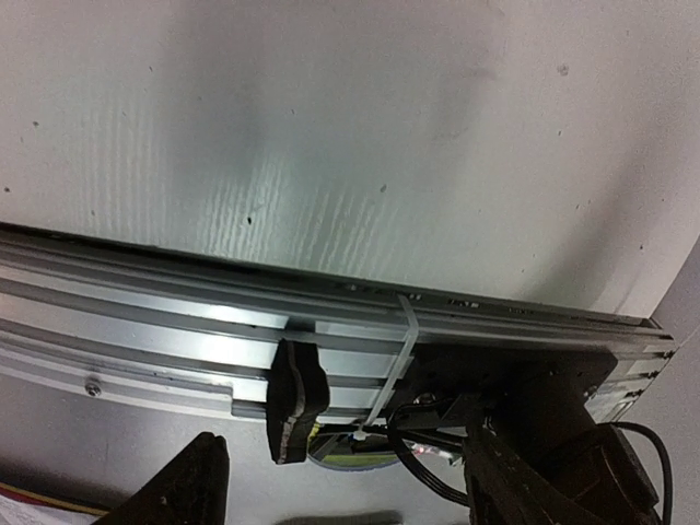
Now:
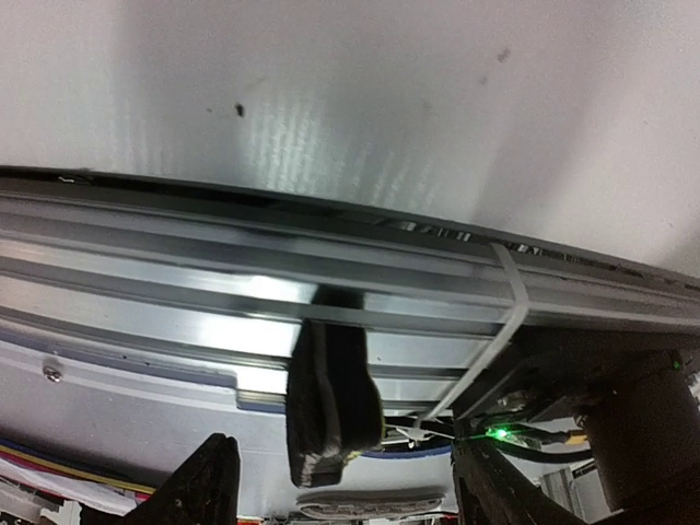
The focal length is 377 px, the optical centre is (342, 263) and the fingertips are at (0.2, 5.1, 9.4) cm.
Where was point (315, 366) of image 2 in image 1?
[289, 360]
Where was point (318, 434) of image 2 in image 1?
[292, 397]
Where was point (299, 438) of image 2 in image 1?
[281, 405]
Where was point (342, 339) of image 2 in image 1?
[303, 349]
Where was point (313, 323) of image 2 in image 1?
[286, 339]
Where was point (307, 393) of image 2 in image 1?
[285, 378]
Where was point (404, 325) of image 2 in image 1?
[340, 343]
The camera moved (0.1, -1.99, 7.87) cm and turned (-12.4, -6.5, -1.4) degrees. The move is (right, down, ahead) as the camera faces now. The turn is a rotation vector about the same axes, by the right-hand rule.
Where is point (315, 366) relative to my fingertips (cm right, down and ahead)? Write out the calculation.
Match in image 1: (289, 360)
Lens distortion: small
Without the rotation = (289, 360) rotated by (12.4, 6.5, 1.4) degrees = (332, 275)
Disparity in y = 275 - 366 = -91 px
Pixels from centre = 275 - 263 = 12 px
Depth = (focal length * move down - pixels from centre * move ahead) / disparity = (377 * (-1.99) - 12 * 7.87) / (-91) = (-750.23 - 94.44) / (-91) = -844.67 / (-91) = 9.3 cm
Right of the camera = (x - centre x) * depth / focal length = (315 - 342) * 9.3 / 377 = -0.7 cm
Down from the camera = (y - centre y) * depth / focal length = (366 - 263) * 9.3 / 377 = 2.5 cm
From the fingertips = (right, down, depth) - fingertips = (-0.7, 2.5, 9.3) - (0.2, 5.1, 9.4) = (-0.9, -2.6, -0.1) cm
Would the fingertips close on that exact spot? no
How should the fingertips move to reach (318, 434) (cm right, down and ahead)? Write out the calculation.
Match in image 1: (292, 397)
Lens distortion: small
Without the rotation = (292, 397) rotated by (12.4, 6.5, 1.4) degrees = (335, 309)
Disparity in y = 309 - 434 = -125 px
Pixels from centre = 309 - 263 = 46 px
Depth = (focal length * move down - pixels from centre * move ahead) / disparity = (377 * (-1.99) - 46 * 7.87) / (-125) = (-750.23 - 362.02) / (-125) = -1112.25 / (-125) = 8.9 cm
Right of the camera ~ -0.6 cm
Down from the camera ~ 4.3 cm
From the fingertips = (right, down, depth) - fingertips = (-0.6, 4.3, 8.9) - (0.2, 5.1, 9.4) = (-0.8, -0.8, -0.5) cm
Would the fingertips close on that exact spot? yes
